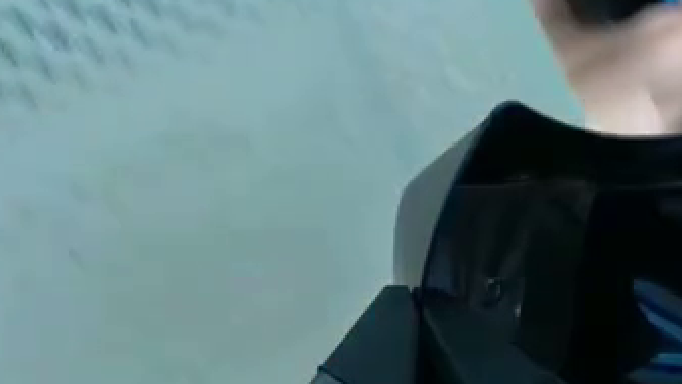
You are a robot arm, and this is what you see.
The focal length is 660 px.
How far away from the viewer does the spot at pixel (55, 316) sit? 20.0cm.
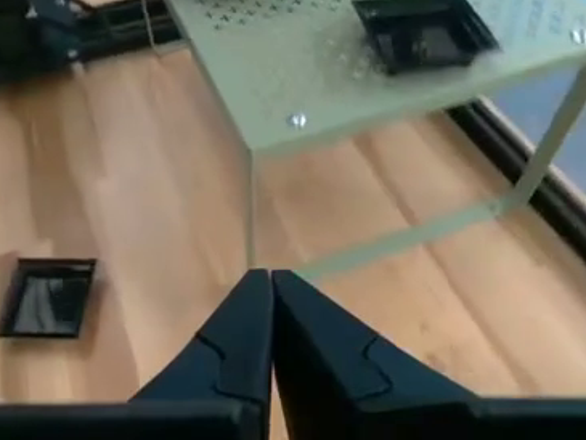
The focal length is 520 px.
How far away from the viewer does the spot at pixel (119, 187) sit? 42.2cm.
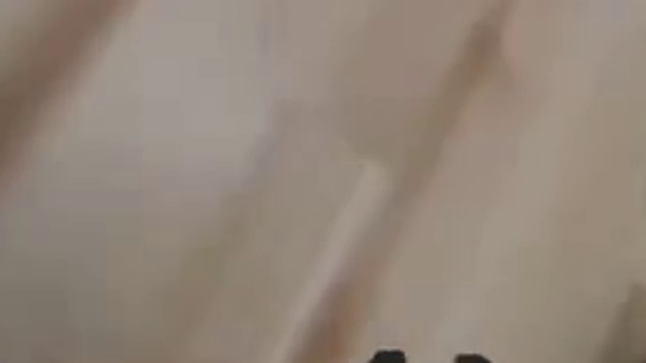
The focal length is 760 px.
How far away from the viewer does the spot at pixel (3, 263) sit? 18.9cm.
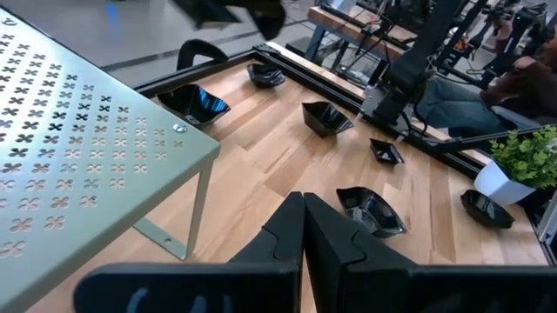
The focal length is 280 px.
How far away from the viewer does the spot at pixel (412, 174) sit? 56.9cm.
